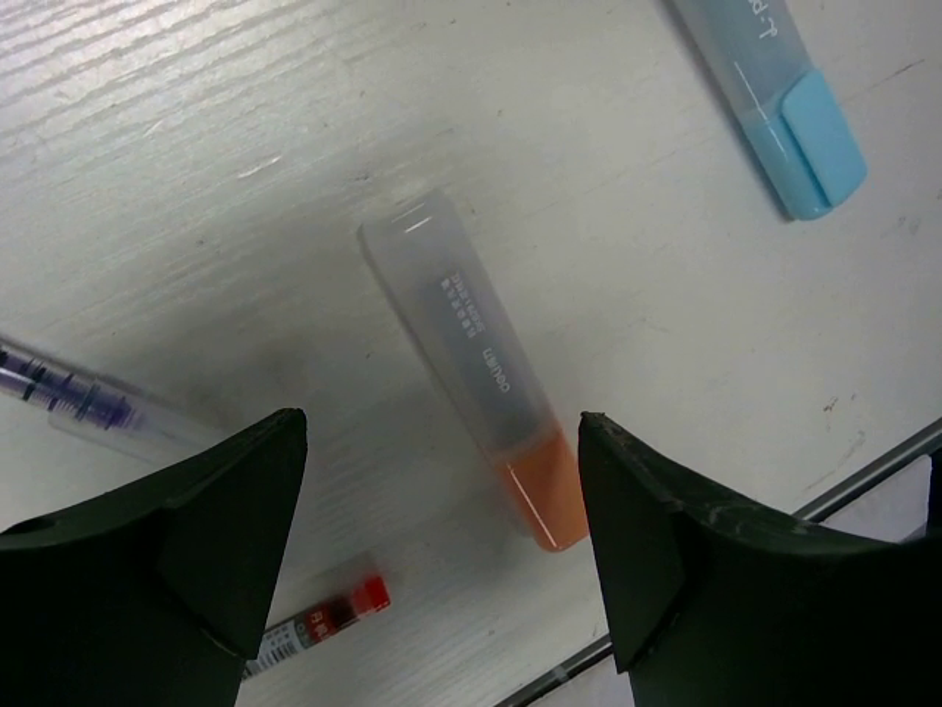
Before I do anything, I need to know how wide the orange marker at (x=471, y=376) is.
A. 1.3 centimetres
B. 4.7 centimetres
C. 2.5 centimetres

C. 2.5 centimetres

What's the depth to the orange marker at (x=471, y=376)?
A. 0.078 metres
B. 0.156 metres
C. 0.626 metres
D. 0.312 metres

B. 0.156 metres

